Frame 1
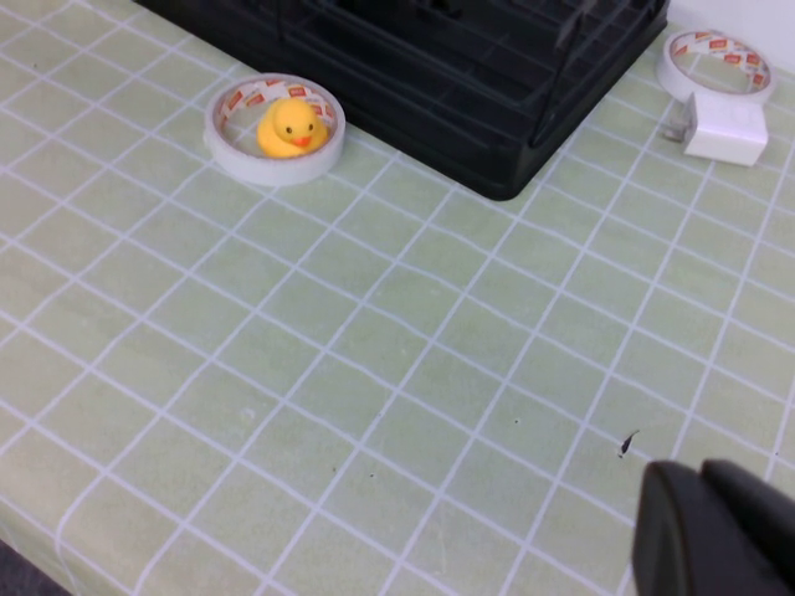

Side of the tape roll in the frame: left.
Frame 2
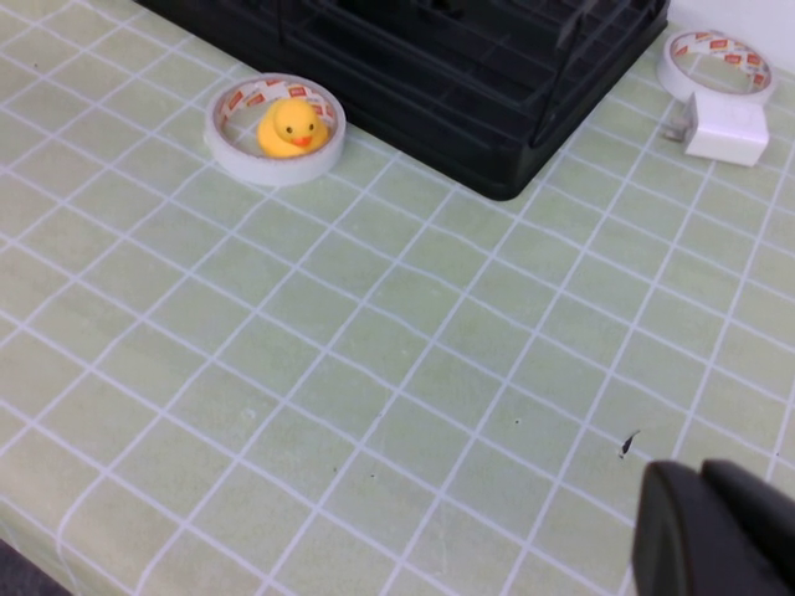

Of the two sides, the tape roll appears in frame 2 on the left.
